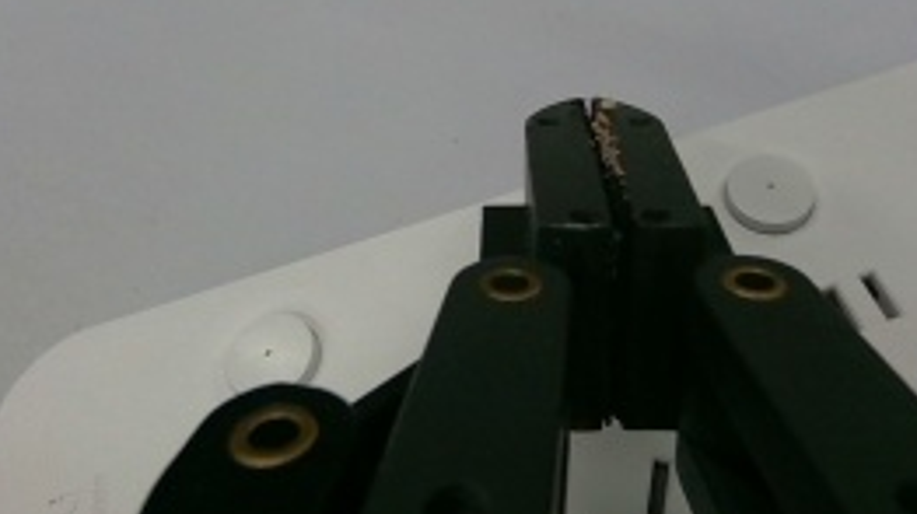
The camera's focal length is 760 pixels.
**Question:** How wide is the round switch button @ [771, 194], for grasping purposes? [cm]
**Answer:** Width-wise, the round switch button @ [771, 194] comes in at 1.4 cm.

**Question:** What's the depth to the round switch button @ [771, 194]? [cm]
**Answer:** The camera is separated from the round switch button @ [771, 194] by 12.4 cm.

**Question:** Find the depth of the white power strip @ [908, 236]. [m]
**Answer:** The white power strip @ [908, 236] appears at a camera distance of 0.119 m.

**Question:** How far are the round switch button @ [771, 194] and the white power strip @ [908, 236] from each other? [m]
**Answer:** The distance separating the round switch button @ [771, 194] and the white power strip @ [908, 236] is roughly 0.021 m.

